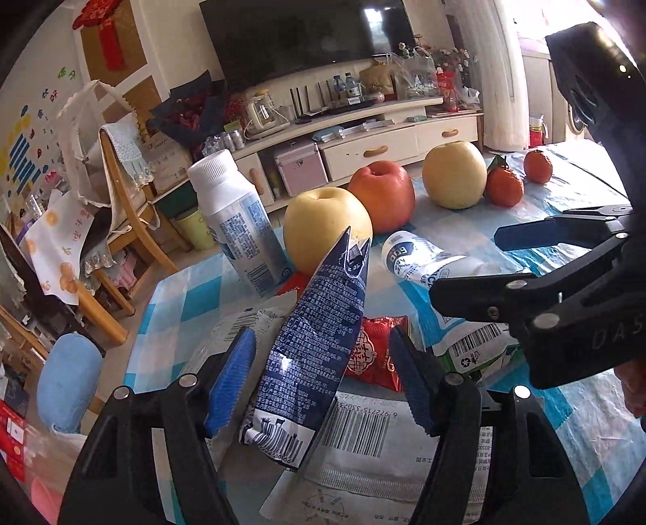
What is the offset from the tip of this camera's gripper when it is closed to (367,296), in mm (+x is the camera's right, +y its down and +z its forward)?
(36, -11, 72)

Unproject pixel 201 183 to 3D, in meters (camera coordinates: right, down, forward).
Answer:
(-0.096, -0.065, 0.169)

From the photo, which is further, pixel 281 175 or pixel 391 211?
pixel 281 175

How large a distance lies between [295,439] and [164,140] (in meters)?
1.493

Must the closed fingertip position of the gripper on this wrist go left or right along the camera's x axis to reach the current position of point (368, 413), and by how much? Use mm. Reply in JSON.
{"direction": "right", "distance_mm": 23}

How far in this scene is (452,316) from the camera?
0.099 m

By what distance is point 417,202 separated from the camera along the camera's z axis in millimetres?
285

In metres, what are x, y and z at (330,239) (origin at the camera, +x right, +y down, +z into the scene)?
(0.005, -0.021, 0.189)

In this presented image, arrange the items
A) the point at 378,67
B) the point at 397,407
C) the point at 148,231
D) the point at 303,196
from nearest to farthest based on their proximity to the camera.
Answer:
the point at 397,407, the point at 303,196, the point at 378,67, the point at 148,231

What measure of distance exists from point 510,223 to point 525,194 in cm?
8.7

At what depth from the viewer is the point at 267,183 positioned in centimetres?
118.6

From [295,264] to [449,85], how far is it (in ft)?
5.180

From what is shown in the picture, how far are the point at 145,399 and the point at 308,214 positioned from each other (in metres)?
0.163

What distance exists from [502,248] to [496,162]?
0.145 meters

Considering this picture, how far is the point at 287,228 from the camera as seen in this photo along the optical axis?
0.201 m

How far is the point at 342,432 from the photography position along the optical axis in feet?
0.349

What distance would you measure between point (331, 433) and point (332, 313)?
0.064 m

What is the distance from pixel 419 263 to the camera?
165 mm

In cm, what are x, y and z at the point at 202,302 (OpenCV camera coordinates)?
(-13.9, 4.0, 25.6)

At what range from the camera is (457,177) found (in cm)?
22.4

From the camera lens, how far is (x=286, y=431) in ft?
0.292

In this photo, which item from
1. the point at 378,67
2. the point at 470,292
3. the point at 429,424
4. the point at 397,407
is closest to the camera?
the point at 429,424

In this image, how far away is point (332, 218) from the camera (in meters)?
0.187

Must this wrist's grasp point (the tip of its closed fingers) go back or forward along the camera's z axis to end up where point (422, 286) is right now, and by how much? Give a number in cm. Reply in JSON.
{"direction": "forward", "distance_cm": 2.1}

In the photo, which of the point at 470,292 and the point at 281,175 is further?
the point at 281,175

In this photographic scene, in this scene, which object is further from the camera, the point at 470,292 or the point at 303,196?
the point at 303,196

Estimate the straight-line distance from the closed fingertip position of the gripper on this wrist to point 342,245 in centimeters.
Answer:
4.7
